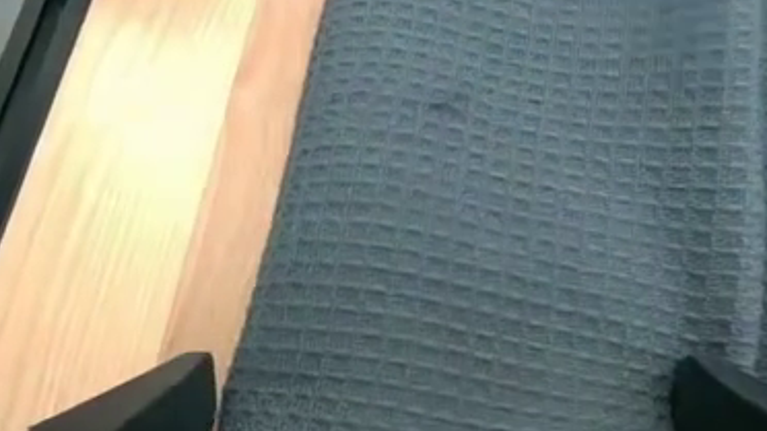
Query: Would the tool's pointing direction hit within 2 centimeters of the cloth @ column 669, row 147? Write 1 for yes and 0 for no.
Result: 0
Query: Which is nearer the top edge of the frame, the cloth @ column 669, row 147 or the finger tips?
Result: the cloth @ column 669, row 147
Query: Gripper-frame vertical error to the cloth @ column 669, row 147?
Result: 3.4 centimeters up
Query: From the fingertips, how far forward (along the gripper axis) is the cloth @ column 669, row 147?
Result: 1.9 centimeters
